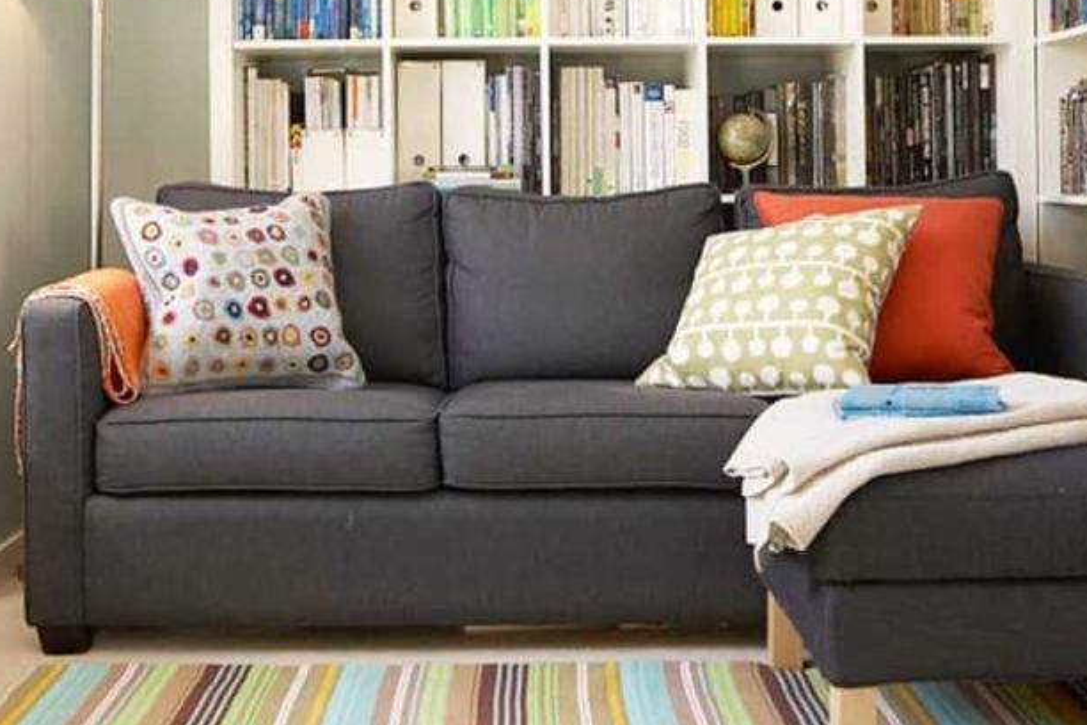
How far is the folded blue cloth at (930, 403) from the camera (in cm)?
278.7
